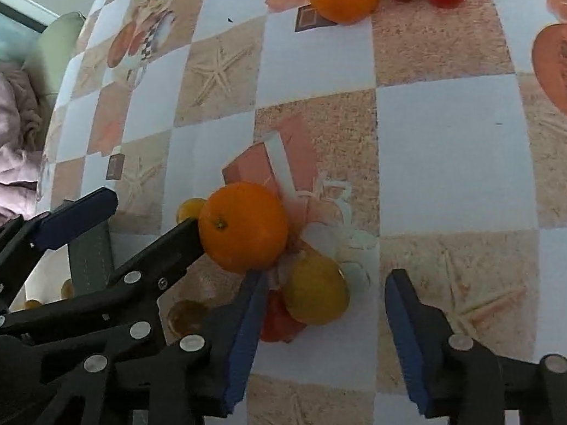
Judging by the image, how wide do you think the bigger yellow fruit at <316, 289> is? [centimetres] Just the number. 2.5
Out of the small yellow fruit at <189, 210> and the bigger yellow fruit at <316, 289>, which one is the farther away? small yellow fruit
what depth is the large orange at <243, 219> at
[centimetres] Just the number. 12.5
